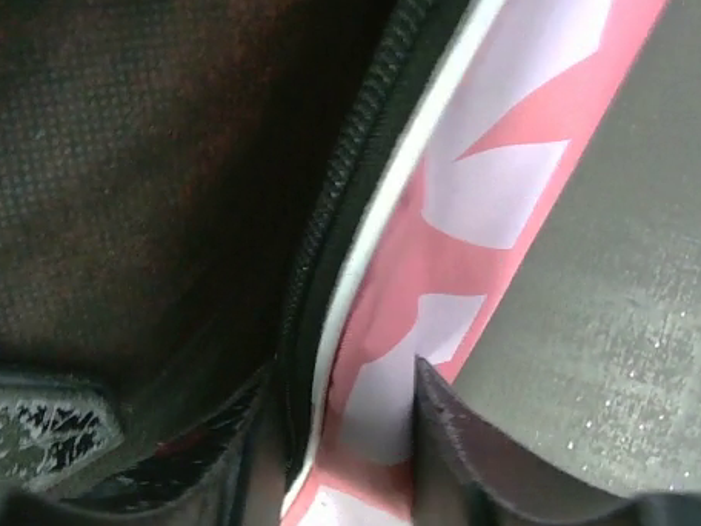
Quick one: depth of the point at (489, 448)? around 90 mm
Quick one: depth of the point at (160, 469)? around 81 mm
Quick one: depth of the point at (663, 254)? around 232 mm
